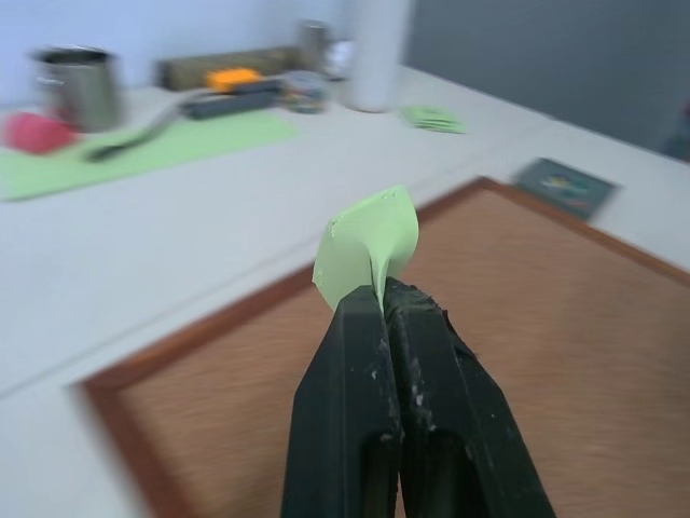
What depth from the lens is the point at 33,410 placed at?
21.0 centimetres

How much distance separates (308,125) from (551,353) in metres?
0.408

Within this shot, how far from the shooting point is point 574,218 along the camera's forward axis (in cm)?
39.4

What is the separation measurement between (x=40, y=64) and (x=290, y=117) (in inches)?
10.87

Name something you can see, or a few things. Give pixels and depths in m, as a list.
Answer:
- green note (367,247): 0.106 m

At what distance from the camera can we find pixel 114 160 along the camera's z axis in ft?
1.385

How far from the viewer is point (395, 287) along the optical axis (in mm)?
90

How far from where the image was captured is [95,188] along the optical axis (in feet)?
1.247

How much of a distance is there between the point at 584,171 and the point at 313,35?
17.38 inches

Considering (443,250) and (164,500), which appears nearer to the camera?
(164,500)

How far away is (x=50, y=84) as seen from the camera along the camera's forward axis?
17.23 inches

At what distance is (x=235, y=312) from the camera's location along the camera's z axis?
262 mm

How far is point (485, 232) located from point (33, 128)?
439mm

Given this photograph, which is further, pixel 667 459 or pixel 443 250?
pixel 443 250

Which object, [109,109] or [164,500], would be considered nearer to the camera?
[164,500]

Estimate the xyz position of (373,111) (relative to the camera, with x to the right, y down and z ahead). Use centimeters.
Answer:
(4.3, -21.7, 61.3)

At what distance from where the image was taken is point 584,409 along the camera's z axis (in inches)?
9.18

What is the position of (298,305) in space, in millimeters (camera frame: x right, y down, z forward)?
(-29, 29, 276)
